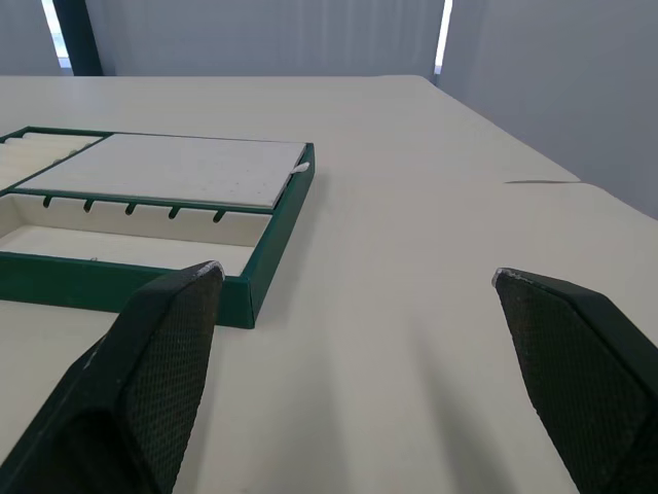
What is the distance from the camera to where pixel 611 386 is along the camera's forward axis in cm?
6.3

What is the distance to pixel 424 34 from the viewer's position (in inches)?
42.68

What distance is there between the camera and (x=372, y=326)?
0.161 meters

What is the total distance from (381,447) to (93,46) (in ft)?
3.625

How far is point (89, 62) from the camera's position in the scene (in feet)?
3.044

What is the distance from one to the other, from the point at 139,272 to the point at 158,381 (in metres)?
0.102

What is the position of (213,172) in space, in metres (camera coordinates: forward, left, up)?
(0.229, 0.066, 0.041)

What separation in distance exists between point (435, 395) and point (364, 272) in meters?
0.071

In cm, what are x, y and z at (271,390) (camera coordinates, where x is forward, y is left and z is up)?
(13.5, 1.9, -5.0)

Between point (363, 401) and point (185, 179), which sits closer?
point (363, 401)

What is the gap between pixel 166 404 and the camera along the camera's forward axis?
0.068 meters

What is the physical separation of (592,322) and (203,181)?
0.196 m

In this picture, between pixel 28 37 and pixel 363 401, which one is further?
pixel 28 37

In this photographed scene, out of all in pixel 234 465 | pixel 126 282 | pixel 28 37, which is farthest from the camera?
pixel 28 37

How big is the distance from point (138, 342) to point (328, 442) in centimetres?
7.9

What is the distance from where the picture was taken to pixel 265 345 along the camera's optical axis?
152mm

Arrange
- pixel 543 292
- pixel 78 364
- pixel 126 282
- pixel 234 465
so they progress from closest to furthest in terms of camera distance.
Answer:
pixel 78 364 < pixel 543 292 < pixel 234 465 < pixel 126 282

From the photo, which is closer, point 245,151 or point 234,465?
point 234,465

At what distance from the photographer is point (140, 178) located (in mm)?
222

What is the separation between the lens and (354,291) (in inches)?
7.05

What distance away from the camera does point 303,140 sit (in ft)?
1.141

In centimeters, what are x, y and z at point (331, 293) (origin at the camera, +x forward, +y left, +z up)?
(17.7, -0.1, -2.2)
